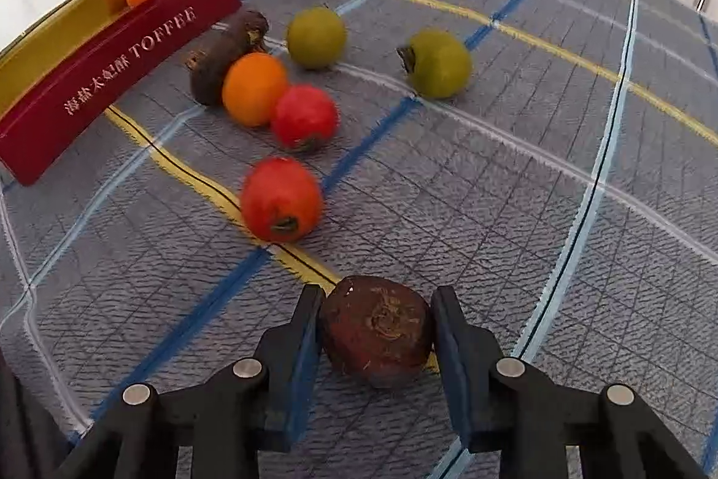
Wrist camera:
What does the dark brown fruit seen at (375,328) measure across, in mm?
34 mm or so.
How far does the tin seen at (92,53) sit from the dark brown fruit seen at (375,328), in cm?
Approximately 23.9 cm.
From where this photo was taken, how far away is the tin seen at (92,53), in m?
The camera is 0.180 m from the tin seen at (92,53).
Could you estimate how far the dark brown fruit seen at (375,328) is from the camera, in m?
That's 0.100 m.
